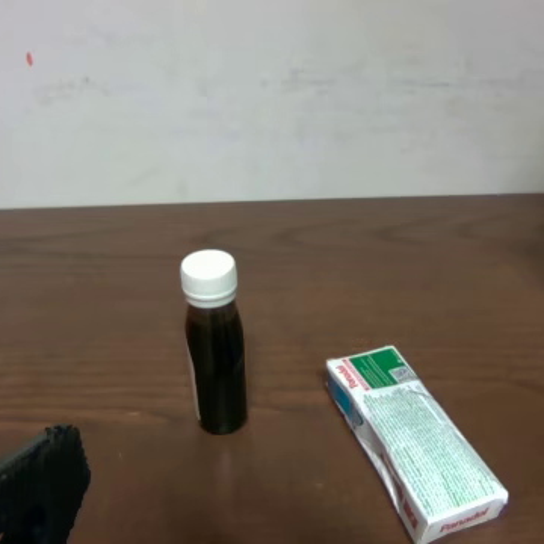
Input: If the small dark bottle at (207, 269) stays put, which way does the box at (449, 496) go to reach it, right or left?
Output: left
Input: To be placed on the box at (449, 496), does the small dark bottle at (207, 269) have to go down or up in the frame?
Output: down
